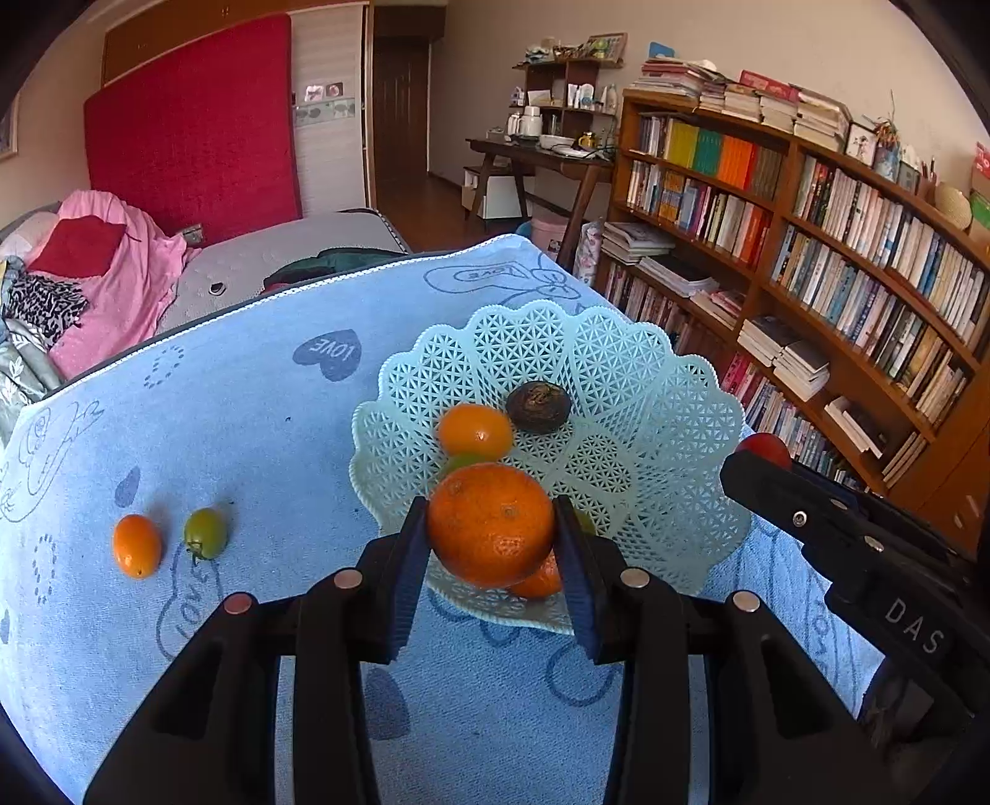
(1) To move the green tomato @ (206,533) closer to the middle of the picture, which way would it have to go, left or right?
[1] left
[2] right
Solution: [2]
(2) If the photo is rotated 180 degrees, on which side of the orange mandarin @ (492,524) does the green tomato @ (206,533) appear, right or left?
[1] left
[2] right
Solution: [2]
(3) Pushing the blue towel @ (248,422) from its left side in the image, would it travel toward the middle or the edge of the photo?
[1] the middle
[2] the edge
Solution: [1]
